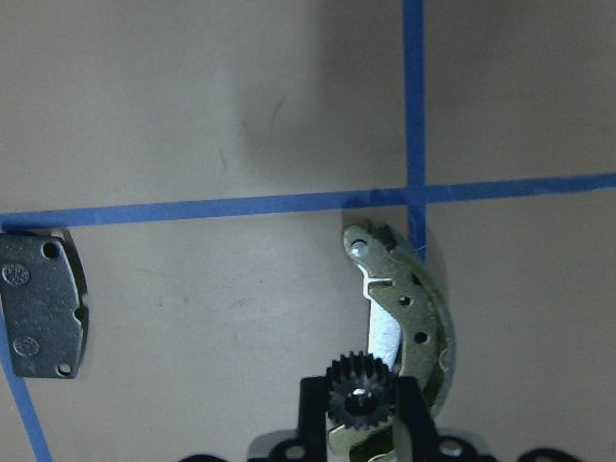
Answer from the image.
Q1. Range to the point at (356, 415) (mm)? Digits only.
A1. 151

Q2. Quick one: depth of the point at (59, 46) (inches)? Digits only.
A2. 9.3

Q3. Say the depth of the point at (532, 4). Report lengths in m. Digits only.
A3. 0.234

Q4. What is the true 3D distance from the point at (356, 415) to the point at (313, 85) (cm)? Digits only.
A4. 16.0

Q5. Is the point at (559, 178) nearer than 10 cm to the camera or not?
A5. no

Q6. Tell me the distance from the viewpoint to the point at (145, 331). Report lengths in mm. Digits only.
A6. 296

